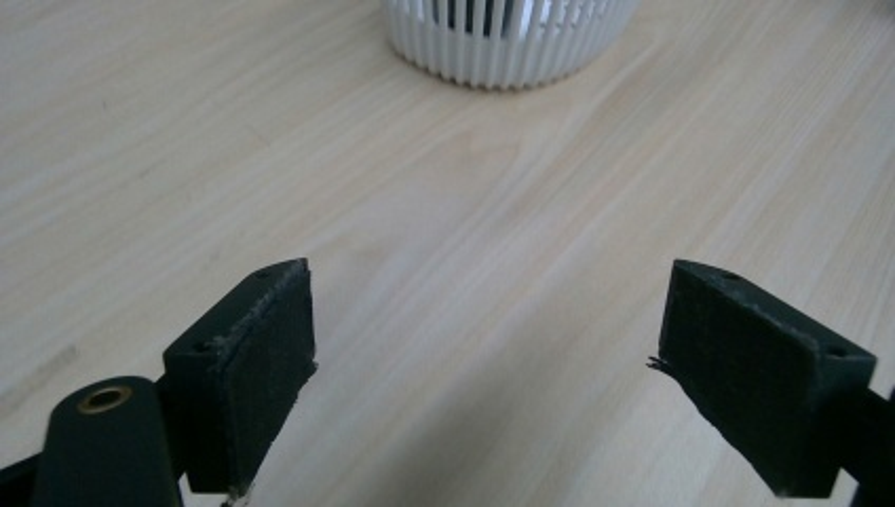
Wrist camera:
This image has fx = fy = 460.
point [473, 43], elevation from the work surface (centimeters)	3
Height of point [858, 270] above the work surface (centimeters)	0
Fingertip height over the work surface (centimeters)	6
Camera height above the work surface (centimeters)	16
